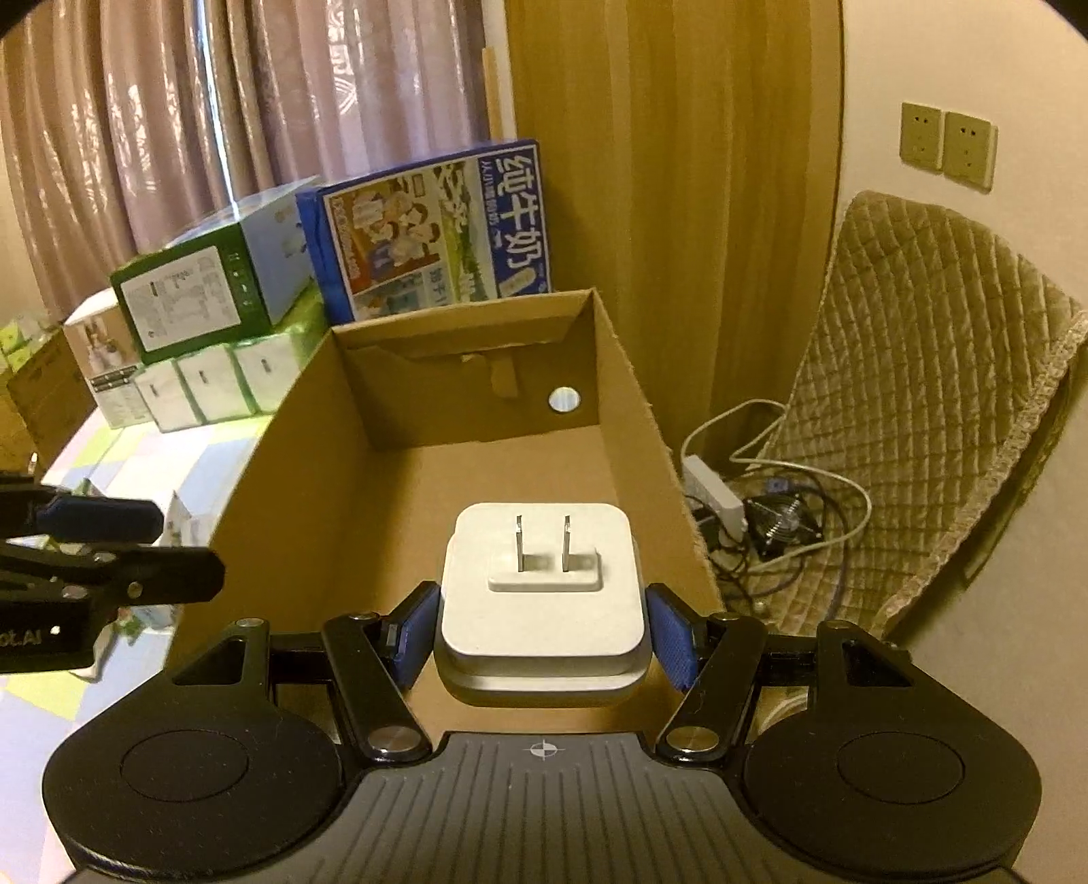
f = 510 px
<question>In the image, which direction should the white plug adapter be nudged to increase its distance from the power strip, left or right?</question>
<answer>left</answer>
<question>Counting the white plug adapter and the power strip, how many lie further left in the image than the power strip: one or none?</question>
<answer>one</answer>
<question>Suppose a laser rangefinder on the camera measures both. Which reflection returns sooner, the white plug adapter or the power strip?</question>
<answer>the white plug adapter</answer>
